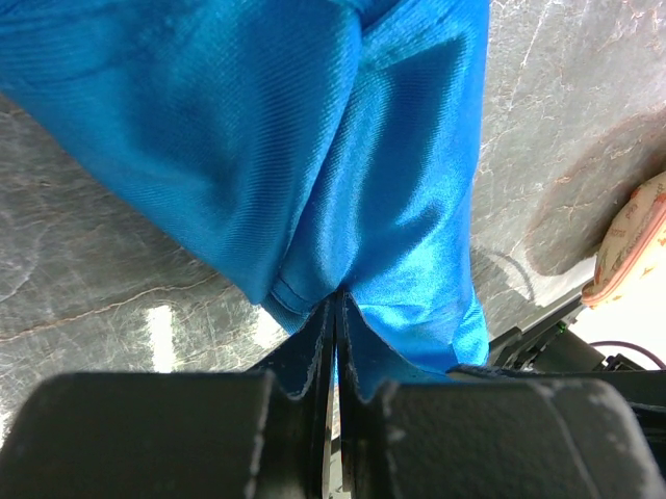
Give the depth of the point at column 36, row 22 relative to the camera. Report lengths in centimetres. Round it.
roughly 6 centimetres
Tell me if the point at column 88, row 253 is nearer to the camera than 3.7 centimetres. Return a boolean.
false
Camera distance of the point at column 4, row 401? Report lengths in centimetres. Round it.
roughly 10 centimetres
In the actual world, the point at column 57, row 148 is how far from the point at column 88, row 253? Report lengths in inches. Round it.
roughly 1 inch
